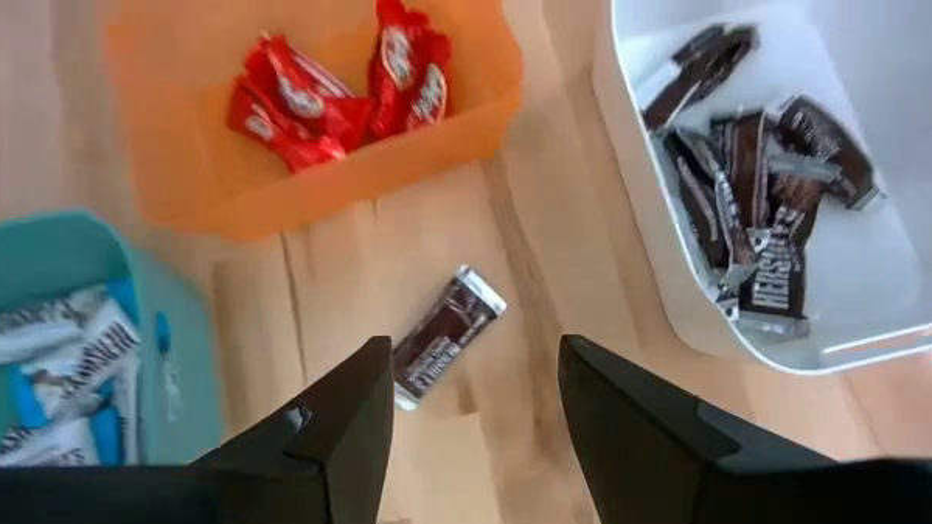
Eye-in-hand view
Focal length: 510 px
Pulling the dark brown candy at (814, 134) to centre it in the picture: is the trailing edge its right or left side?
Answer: right
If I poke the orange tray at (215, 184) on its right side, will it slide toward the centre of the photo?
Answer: no
